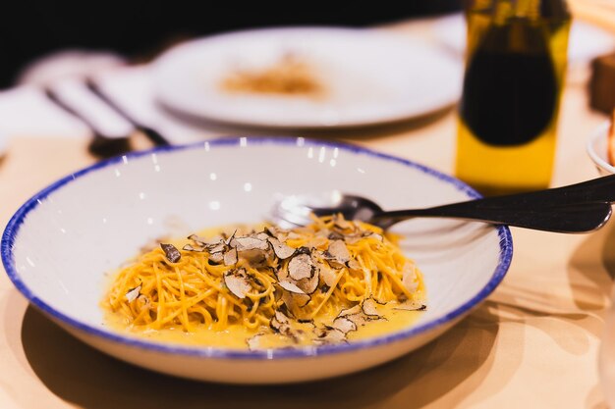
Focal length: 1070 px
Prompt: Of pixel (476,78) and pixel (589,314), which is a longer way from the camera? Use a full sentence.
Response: Between pixel (476,78) and pixel (589,314), the greater distance from the camera belongs to pixel (476,78).

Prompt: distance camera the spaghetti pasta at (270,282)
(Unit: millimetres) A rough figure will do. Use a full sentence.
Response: As far as I can tell, the spaghetti pasta at (270,282) is 520 mm from the camera.

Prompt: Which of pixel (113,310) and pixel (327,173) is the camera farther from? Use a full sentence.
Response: Of the two, pixel (113,310) and pixel (327,173), the farther is pixel (327,173).

